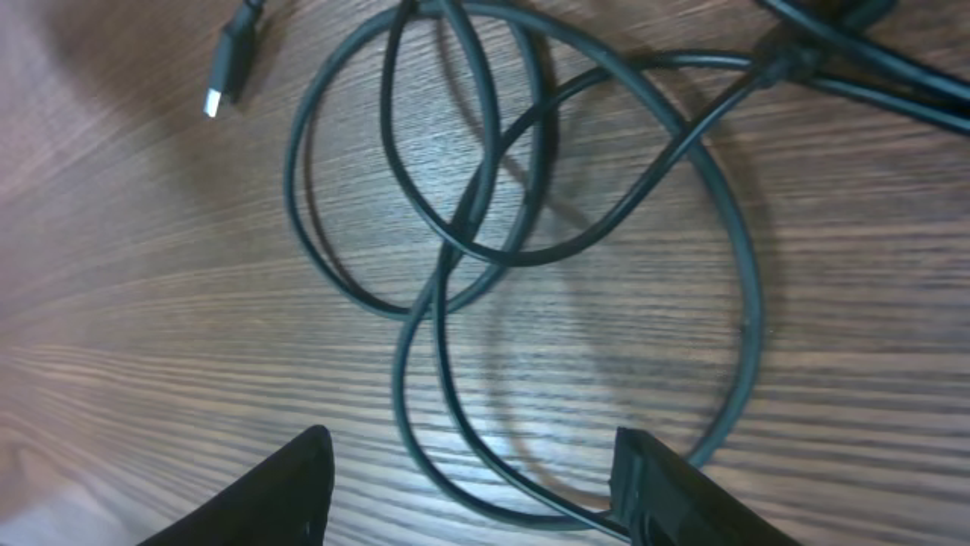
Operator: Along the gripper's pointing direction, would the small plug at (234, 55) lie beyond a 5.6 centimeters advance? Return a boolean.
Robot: true
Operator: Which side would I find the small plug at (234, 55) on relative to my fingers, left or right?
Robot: Looks like left.
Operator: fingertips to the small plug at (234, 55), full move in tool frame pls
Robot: Move 9.2 centimeters left, 6.9 centimeters up and 12.5 centimeters forward.
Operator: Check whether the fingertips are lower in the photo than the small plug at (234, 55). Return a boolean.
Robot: True.
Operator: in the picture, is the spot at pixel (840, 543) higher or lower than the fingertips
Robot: The spot at pixel (840, 543) is lower in the picture.
